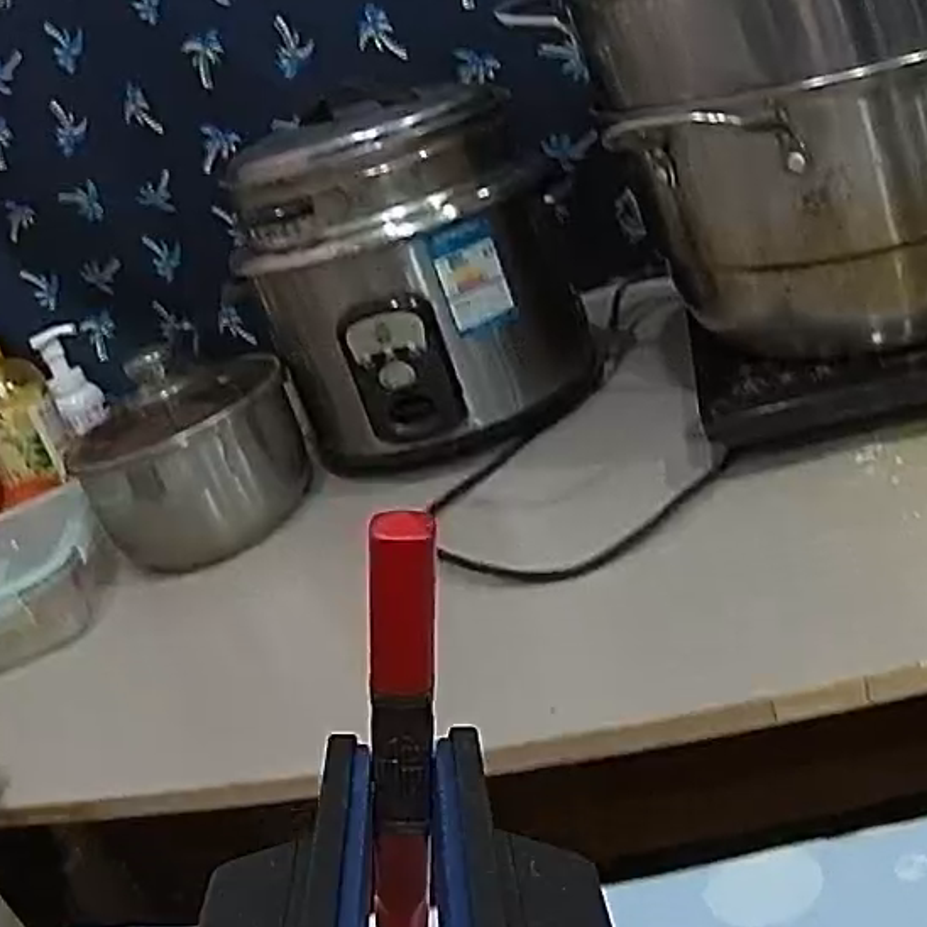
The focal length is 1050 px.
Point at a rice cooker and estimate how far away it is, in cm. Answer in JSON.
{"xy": [403, 263], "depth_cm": 70.0}
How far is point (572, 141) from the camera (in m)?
0.90
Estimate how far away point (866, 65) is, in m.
0.48
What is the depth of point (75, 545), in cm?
73.7
